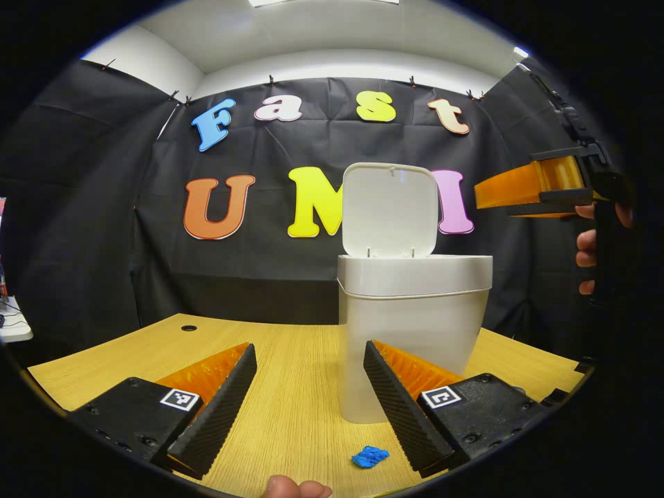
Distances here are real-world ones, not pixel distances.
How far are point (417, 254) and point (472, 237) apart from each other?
52.3 centimetres

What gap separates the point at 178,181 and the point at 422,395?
3.227 ft

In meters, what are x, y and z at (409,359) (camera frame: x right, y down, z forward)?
(0.049, 0.076, 0.114)

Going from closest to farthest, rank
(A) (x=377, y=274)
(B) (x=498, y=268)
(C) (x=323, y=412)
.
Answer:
(A) (x=377, y=274)
(C) (x=323, y=412)
(B) (x=498, y=268)

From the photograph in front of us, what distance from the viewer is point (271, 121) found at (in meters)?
0.757

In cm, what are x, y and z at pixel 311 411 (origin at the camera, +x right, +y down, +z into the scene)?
(-2.5, 29.1, 25.7)

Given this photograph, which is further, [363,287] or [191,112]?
[191,112]

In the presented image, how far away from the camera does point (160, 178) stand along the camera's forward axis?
25.88 inches

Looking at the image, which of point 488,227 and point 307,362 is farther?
point 488,227

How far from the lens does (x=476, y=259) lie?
0.196 meters

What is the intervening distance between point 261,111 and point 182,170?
451mm

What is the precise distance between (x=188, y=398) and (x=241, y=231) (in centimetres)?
72.1

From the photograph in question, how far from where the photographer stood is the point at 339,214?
2.434 ft

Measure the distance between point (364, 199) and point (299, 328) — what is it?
1.647ft

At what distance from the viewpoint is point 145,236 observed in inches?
24.82

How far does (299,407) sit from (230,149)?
969mm

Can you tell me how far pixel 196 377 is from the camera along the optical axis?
8.1 cm

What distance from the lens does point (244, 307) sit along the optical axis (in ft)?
2.273

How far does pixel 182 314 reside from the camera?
25.54 inches

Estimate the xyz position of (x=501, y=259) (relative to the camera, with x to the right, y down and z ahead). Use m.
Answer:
(0.674, 0.041, 0.681)

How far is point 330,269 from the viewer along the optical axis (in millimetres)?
724

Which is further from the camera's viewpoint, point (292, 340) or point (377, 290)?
point (292, 340)

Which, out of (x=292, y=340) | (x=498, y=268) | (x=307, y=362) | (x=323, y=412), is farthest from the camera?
(x=498, y=268)
